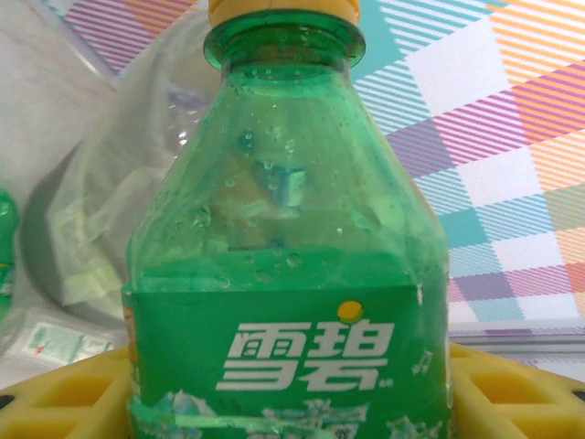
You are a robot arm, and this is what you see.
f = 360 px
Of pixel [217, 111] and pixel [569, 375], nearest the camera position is pixel [217, 111].
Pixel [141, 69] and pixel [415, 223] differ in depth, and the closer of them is pixel [415, 223].
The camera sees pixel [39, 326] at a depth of 314 mm.
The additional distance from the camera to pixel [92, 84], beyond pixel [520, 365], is 396 mm.
